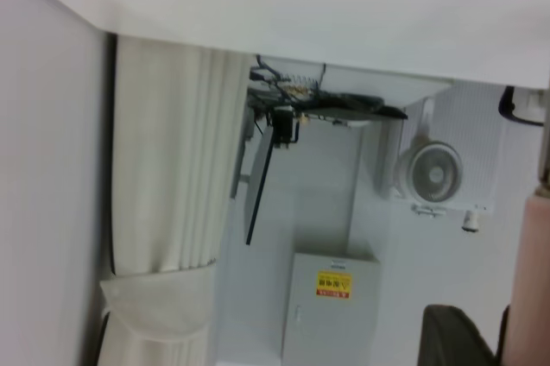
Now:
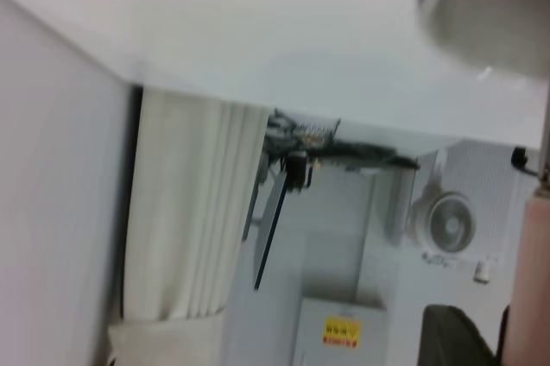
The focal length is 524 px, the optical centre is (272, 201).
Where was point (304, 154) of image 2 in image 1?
[290, 108]
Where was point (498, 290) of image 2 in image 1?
[488, 239]
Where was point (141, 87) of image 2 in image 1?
[115, 35]
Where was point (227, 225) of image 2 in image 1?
[214, 177]
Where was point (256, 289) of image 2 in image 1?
[247, 245]
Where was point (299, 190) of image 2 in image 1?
[286, 145]
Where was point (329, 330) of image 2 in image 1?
[322, 283]
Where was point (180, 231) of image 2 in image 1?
[167, 184]
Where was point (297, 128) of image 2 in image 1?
[281, 80]
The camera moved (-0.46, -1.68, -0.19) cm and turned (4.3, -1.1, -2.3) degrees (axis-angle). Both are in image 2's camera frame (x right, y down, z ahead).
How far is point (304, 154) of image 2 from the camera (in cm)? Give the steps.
Same point in image 1: (290, 108)
Lens distortion: small
With the camera's turn undone = (290, 108) rotated by (-4.3, 1.1, 2.3) degrees = (303, 149)
Disparity in y = 149 - 154 = -5 px, too small to triangulate
Depth ≈ 184.0 cm
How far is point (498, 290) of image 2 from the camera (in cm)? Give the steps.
Same point in image 1: (488, 239)
Lens distortion: small
With the camera's turn undone = (488, 239) rotated by (-4.3, 1.1, 2.3) degrees = (499, 288)
Disparity in y = 288 - 290 = -2 px, too small to triangulate
Depth ≈ 273.4 cm
